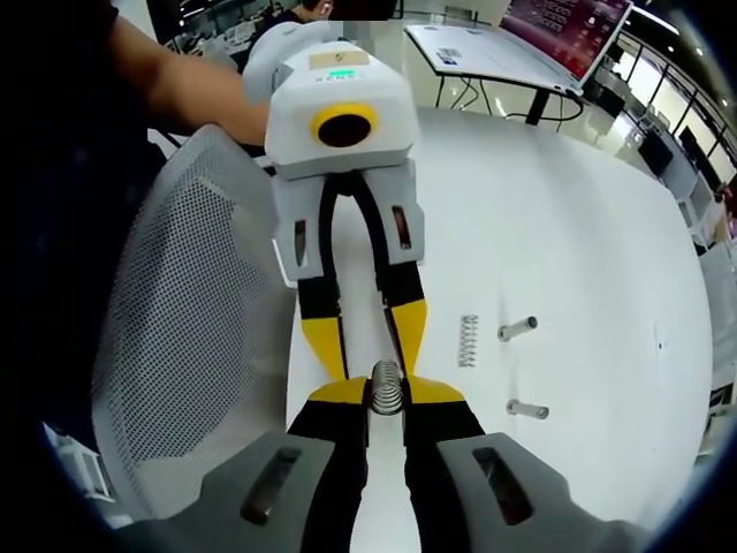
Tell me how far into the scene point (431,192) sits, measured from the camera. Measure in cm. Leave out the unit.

30.1

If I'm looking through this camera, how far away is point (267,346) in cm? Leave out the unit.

25.9

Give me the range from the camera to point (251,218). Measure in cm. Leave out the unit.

23.4

